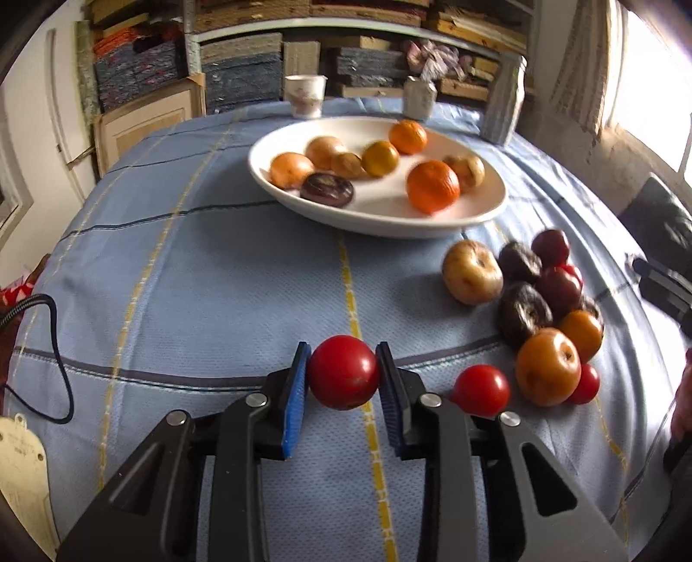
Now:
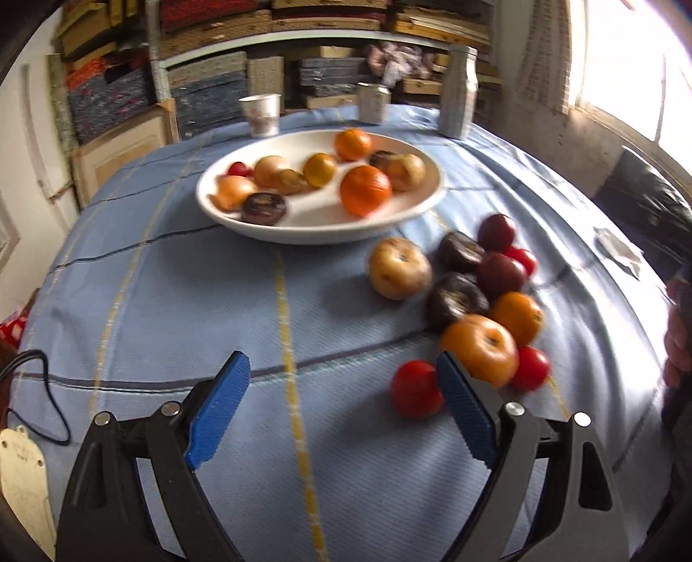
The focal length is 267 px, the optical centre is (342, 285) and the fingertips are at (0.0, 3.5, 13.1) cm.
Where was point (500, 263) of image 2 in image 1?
[559, 278]
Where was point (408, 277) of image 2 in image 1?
[487, 283]
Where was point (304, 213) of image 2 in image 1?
[370, 201]
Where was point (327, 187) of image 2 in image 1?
[388, 177]
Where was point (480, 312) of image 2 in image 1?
[553, 326]
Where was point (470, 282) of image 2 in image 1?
[538, 294]
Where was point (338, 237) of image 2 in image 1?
[408, 232]
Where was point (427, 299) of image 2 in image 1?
[499, 307]
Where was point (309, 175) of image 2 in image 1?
[371, 162]
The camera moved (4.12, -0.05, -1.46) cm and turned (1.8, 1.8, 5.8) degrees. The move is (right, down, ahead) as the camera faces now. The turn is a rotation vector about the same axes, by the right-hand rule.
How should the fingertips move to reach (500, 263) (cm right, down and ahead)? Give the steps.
Same point in image 1: (559, 278)
Lens distortion: too large to triangulate
Estimated depth ~ 15.9 cm
Right of the camera ~ 10.8 cm
Down from the camera ~ -1.5 cm
From the fingertips = (right, down, depth) - fingertips = (10.8, -1.5, 15.9) - (0.0, 3.5, 13.1) = (10.8, -5.0, 2.8) cm
Would the fingertips close on that exact spot? no
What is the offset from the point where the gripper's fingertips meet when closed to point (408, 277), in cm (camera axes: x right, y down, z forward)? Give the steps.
Same point in image 1: (487, 283)
Lens distortion: too large to triangulate
Estimated depth ~ 16.2 cm
Right of the camera ~ 4.2 cm
Down from the camera ~ -0.5 cm
From the fingertips = (right, down, depth) - fingertips = (4.2, -0.5, 16.2) - (0.0, 3.5, 13.1) = (4.2, -4.0, 3.1) cm
Would the fingertips close on that exact spot? no
